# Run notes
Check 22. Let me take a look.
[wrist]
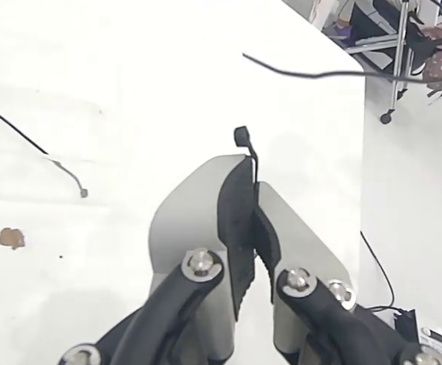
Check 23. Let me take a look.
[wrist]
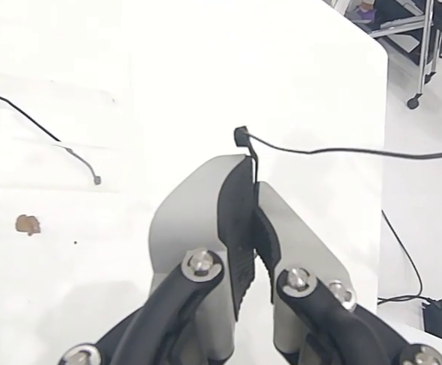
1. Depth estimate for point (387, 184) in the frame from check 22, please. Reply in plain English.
The z-distance from the camera to point (387, 184) in the frame from check 22 is 1.70 m.
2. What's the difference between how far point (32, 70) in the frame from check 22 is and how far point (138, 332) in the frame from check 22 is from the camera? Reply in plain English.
From the camera, point (32, 70) in the frame from check 22 is more distant than point (138, 332) in the frame from check 22 by 0.20 m.
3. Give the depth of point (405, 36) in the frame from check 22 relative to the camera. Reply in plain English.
The distance between the lens and point (405, 36) in the frame from check 22 is 1.92 m.
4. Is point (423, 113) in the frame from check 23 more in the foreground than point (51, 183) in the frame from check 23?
nope
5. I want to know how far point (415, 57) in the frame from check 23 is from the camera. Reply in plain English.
The range from the camera to point (415, 57) in the frame from check 23 is 2.26 m.
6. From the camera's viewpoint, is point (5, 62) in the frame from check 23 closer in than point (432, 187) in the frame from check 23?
yep
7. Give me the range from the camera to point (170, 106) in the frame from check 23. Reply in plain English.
The distance from the camera to point (170, 106) in the frame from check 23 is 0.30 m.
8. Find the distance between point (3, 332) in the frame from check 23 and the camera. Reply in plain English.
The z-distance from the camera to point (3, 332) in the frame from check 23 is 0.17 m.
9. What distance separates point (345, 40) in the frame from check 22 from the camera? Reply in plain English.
Point (345, 40) in the frame from check 22 lies at roughly 2.22 m from the camera.
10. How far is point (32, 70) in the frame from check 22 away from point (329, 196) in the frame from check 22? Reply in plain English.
The real-world distance between point (32, 70) in the frame from check 22 and point (329, 196) in the frame from check 22 is approximately 0.28 m.
